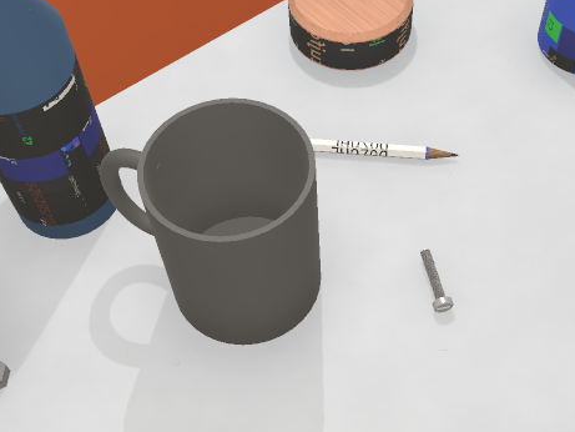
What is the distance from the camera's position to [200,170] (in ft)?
1.610

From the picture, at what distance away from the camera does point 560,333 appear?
1.607 ft

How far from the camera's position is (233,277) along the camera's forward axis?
0.435m

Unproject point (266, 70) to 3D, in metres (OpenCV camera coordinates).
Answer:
(-0.014, -0.099, 0.611)

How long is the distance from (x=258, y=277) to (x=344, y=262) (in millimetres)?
97

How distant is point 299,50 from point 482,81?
126mm

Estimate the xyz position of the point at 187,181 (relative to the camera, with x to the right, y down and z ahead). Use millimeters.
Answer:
(-55, -19, 490)

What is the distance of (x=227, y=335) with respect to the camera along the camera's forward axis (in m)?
0.489

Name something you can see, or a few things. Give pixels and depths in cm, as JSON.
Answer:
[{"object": "mug", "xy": [228, 194], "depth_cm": 51.8}, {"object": "bottle", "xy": [18, 86], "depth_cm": 43.5}, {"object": "bolt", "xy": [435, 284], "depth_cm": 50.3}, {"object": "pencil", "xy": [378, 149], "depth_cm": 55.8}]

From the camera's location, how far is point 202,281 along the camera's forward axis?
44.3 cm

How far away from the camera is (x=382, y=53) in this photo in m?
0.594

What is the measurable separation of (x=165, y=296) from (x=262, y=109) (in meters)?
0.133

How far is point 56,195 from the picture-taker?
19.95 inches

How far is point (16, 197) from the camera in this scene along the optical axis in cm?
51.5
